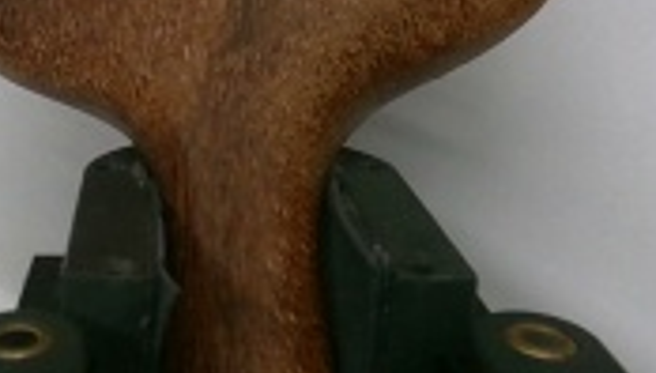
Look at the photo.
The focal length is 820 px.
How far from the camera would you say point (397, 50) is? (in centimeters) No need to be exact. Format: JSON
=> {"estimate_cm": 9}
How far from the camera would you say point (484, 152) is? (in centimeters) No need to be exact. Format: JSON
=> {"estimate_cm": 15}
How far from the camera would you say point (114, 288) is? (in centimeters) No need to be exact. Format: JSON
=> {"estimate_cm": 7}
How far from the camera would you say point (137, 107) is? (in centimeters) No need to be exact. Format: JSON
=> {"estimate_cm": 9}
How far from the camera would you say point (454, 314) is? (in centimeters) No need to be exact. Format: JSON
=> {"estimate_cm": 7}
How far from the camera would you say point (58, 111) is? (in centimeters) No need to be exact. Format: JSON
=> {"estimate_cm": 14}
